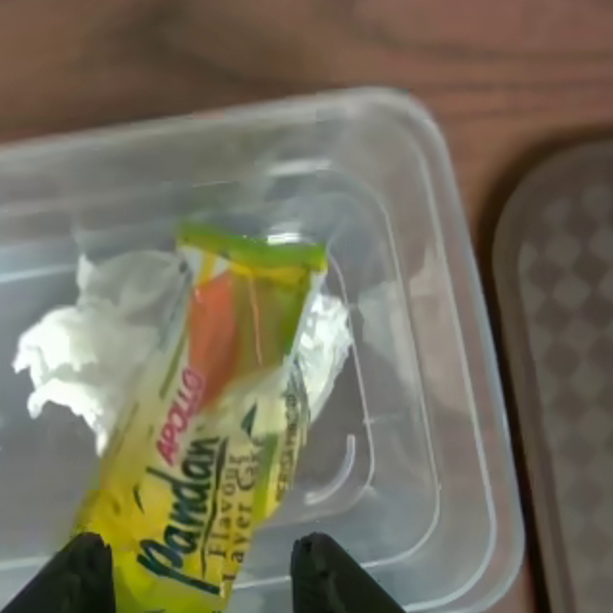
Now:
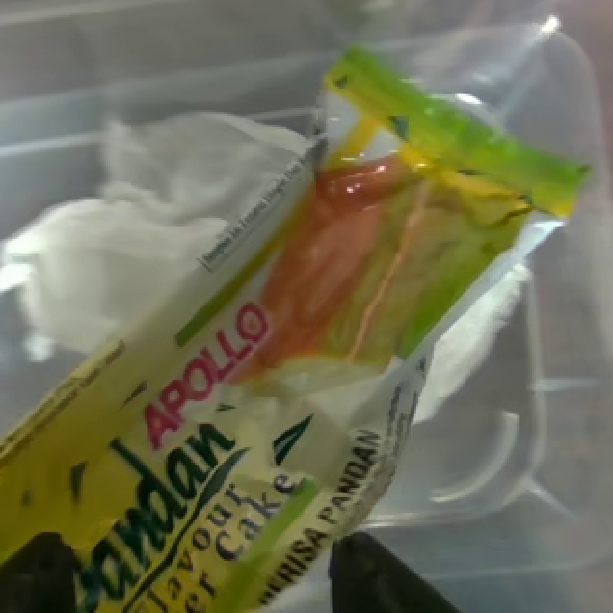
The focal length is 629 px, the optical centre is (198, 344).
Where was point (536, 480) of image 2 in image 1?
[372, 486]
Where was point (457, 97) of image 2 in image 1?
[299, 239]
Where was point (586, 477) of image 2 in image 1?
[404, 478]
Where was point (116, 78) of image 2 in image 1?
[80, 229]
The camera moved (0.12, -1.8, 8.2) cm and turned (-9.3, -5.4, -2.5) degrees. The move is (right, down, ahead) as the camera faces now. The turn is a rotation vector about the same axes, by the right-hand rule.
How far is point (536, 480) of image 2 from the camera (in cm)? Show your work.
Match in image 1: (372, 486)
Lens distortion: small
With the camera's turn undone = (372, 486) rotated by (9.3, 5.4, 2.5) degrees = (428, 393)
Disparity in x = 428 - 536 = -108 px
Pixels from centre = 428 - 198 = 230 px
Depth = (focal length * move right - pixels from centre * move ahead) / disparity = (629 * 0.12 - 230 * 8.2) / (-108) = (75.48 - 1886) / (-108) = -1810.52 / (-108) = 16.8 cm
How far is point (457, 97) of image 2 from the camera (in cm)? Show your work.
Match in image 1: (299, 239)
Lens distortion: small
With the camera's turn undone = (299, 239) rotated by (9.3, 5.4, 2.5) degrees = (374, 133)
Disparity in x = 374 - 457 = -83 px
Pixels from centre = 374 - 198 = 176 px
Depth = (focal length * move right - pixels from centre * move ahead) / disparity = (629 * 0.12 - 176 * 8.2) / (-83) = (75.48 - 1443.2) / (-83) = -1367.72 / (-83) = 16.5 cm
